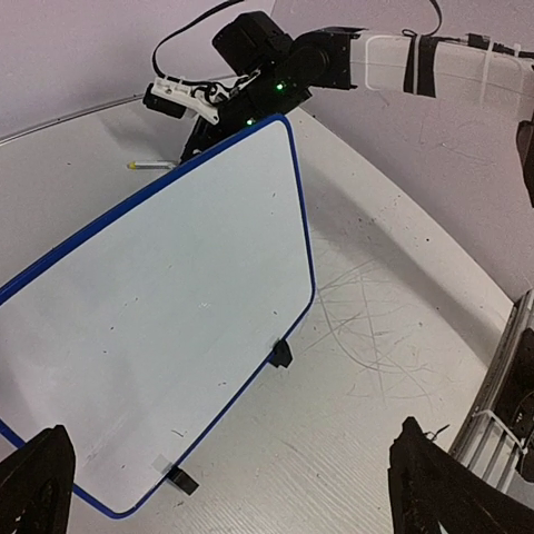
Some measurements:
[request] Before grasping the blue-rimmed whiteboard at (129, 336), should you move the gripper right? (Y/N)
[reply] N
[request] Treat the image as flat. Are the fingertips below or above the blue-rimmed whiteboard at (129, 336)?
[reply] below
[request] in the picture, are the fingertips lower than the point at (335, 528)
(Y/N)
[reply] N
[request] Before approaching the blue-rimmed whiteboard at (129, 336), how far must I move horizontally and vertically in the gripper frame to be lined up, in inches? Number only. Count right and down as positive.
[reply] (-2.6, 2.1)
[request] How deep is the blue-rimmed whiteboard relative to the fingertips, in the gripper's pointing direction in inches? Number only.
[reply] 4.8
